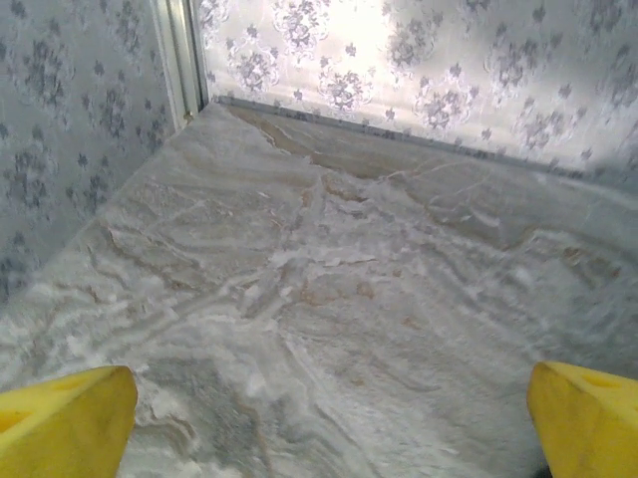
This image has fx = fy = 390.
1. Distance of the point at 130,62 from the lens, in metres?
0.40
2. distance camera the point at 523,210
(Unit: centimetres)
39
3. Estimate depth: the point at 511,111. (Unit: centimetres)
43
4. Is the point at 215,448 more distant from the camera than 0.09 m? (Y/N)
Y.
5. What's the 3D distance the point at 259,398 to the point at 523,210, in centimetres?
31
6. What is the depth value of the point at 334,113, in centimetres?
49
